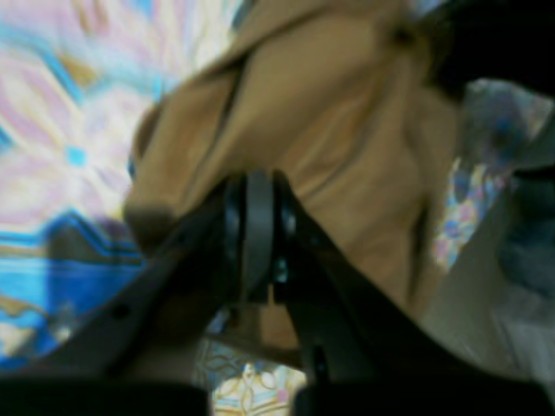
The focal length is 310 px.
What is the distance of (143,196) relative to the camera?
126 mm

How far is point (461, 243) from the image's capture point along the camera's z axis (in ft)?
0.895

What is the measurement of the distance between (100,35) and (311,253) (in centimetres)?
13.0

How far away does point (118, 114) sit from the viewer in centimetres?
13.3

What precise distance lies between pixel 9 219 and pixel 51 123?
1.61 inches

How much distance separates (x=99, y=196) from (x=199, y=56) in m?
0.081

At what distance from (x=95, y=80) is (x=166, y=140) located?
0.040 metres

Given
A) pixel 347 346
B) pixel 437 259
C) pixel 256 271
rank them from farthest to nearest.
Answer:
1. pixel 437 259
2. pixel 256 271
3. pixel 347 346

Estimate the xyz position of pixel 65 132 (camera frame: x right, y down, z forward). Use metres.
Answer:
(-0.087, -0.031, 0.123)

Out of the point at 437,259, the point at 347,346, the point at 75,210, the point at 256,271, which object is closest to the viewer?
the point at 347,346

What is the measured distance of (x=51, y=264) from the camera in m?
0.121

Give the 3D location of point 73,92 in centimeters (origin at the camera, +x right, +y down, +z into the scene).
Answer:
(-8.4, -4.7, 12.4)

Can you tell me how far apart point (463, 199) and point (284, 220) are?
23.7cm

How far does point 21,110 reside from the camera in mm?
115

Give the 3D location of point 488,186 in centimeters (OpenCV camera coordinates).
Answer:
(18.6, -1.9, 28.9)

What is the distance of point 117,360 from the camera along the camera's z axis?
0.160 ft

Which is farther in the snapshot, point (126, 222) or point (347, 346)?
point (126, 222)

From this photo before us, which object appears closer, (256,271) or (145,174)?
(256,271)

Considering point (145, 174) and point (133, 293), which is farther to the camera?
point (145, 174)

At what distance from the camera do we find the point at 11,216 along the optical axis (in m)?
0.114

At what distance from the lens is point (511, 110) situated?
30.0 centimetres

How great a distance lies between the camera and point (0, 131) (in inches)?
4.41

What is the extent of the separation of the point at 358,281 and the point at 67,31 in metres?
0.146
